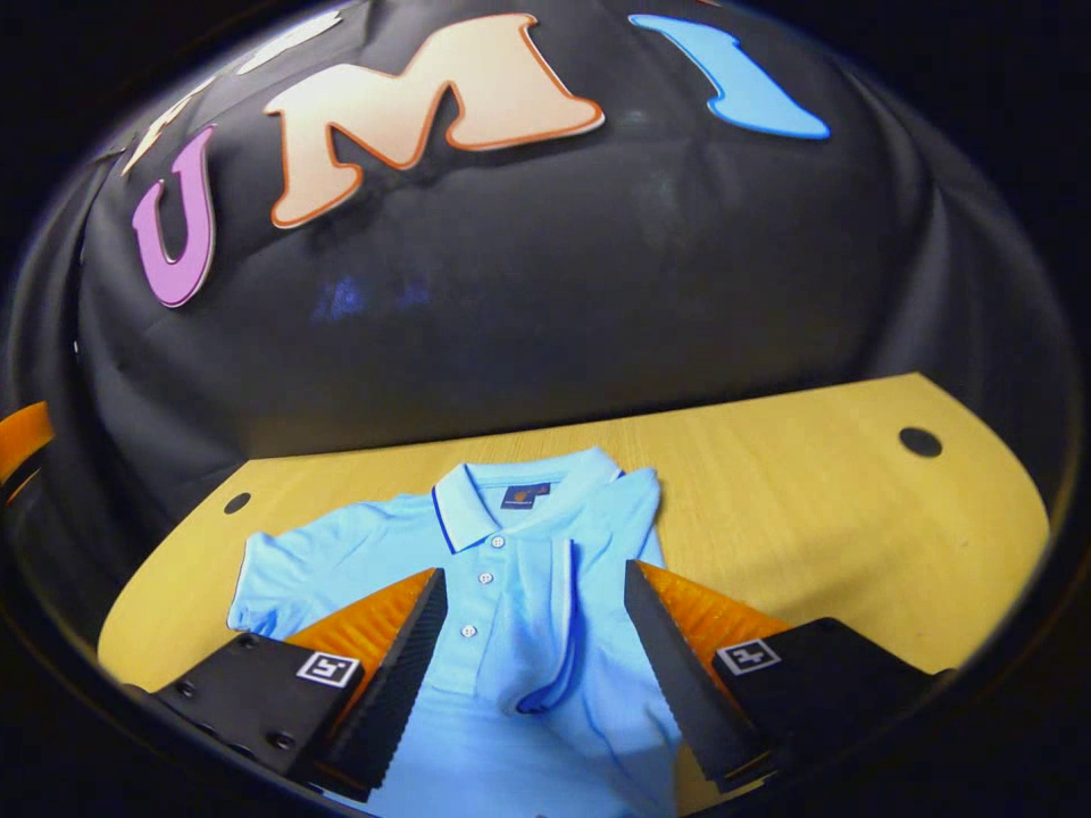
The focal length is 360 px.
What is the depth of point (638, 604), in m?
0.12
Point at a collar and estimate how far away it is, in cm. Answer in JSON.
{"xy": [584, 469], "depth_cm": 29.8}
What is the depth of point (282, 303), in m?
0.32
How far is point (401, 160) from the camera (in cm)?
23.7
